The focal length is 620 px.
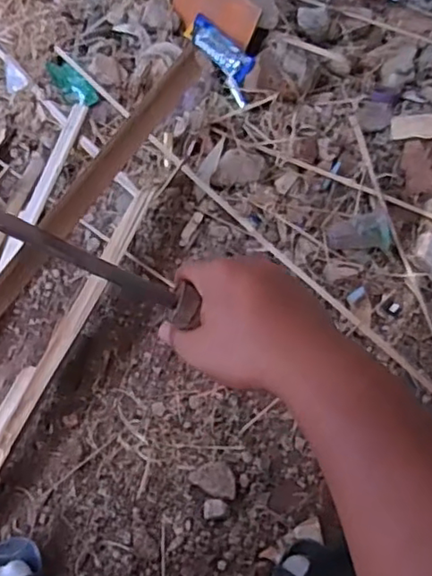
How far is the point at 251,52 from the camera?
1.117 metres

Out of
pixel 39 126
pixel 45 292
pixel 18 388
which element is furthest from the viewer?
pixel 39 126

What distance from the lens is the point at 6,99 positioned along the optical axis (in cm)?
110.5

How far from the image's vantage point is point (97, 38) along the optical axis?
3.729 feet

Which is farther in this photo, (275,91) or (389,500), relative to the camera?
(275,91)

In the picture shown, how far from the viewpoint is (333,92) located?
1119 mm

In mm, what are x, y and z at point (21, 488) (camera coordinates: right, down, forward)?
(-255, 264, 787)

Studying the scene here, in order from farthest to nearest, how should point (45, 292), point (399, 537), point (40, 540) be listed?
point (45, 292) → point (40, 540) → point (399, 537)

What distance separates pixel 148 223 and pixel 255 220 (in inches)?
6.87

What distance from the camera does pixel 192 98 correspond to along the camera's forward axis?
3.547 ft

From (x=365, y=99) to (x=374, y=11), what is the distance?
27.3cm

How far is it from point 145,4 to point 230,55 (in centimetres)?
23.1

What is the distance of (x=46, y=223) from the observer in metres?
0.424

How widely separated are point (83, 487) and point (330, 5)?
38.81 inches

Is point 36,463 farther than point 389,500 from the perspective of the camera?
Yes

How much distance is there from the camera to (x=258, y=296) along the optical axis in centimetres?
38.5

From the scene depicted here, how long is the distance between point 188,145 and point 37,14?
40.1cm

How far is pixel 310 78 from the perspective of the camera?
109.5 centimetres

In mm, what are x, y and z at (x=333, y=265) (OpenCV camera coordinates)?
(184, -35, 985)

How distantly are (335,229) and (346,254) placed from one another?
4.3 cm

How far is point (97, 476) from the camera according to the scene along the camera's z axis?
80.1 cm

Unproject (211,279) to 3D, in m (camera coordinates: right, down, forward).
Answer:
(-0.003, -0.005, 0.411)

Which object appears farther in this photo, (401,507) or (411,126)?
(411,126)
